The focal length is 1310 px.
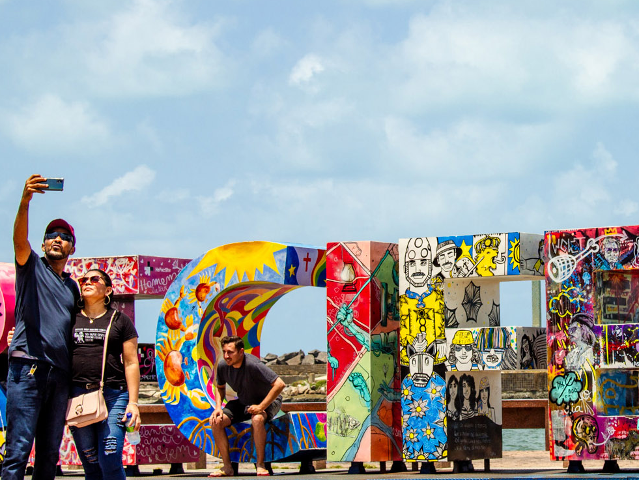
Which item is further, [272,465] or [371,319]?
[272,465]

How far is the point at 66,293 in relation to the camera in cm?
957

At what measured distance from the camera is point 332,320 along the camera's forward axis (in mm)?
16325

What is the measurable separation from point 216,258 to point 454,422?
12.1 ft

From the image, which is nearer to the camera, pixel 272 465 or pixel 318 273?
pixel 318 273

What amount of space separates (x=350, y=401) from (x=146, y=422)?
1517 centimetres

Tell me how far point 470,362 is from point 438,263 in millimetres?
1269

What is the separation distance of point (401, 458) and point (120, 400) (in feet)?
23.6

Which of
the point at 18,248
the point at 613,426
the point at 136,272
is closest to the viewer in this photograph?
the point at 18,248

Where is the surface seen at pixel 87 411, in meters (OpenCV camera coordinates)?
(-1.62, 1.20, 9.29)

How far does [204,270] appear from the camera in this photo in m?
16.8

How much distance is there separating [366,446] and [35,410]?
719cm

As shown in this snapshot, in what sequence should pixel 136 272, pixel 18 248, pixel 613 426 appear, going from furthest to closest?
1. pixel 136 272
2. pixel 613 426
3. pixel 18 248

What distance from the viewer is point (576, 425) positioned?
49.0 feet

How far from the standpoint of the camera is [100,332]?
9.57 meters

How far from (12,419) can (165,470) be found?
10.2 m

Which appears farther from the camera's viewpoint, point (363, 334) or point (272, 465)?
point (272, 465)

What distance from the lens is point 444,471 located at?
15.9 metres

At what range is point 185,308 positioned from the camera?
16.9 metres

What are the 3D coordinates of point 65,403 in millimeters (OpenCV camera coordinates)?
(-1818, 1171, 9539)

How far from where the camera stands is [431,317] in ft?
51.7

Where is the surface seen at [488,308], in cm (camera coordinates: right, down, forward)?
(206, 84, 1599)

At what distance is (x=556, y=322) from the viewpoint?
15.2m
